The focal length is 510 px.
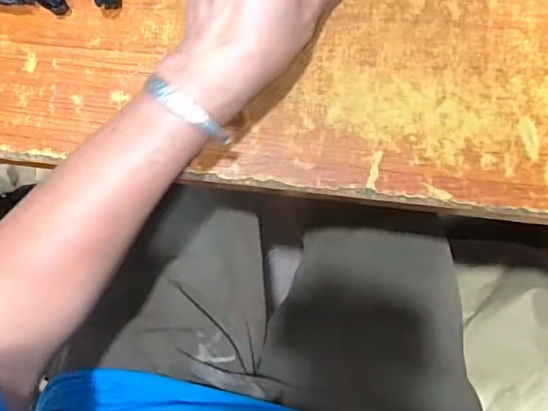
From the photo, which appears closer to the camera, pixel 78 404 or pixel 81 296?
pixel 81 296

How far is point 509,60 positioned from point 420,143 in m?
0.085

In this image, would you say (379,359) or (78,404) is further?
(379,359)

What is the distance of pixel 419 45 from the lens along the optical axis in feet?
1.194

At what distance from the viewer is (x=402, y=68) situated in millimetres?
362

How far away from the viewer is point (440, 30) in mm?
365

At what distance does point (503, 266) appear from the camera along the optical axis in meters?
0.776

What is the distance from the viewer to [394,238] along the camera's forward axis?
20.26 inches

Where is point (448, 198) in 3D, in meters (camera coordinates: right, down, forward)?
(0.112, -0.006, 0.351)

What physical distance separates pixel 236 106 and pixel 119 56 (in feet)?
0.408

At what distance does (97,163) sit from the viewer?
0.278 meters

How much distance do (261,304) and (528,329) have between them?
1.314ft

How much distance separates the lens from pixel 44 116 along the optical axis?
35.2 cm

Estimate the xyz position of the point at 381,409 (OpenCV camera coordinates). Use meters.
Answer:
(0.091, 0.179, 0.478)

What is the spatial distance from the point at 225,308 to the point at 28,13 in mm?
305

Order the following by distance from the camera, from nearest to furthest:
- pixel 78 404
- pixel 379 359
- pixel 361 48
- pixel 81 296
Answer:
pixel 81 296
pixel 361 48
pixel 78 404
pixel 379 359

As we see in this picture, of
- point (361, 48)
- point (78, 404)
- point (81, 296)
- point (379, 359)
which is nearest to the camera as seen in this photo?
point (81, 296)

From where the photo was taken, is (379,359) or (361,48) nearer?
(361,48)

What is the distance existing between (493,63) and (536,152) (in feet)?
0.219

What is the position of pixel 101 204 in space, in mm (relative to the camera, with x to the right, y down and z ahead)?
(-97, -1, 272)

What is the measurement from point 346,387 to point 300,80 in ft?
0.961

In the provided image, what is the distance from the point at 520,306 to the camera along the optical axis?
28.34 inches

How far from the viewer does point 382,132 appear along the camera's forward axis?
355mm
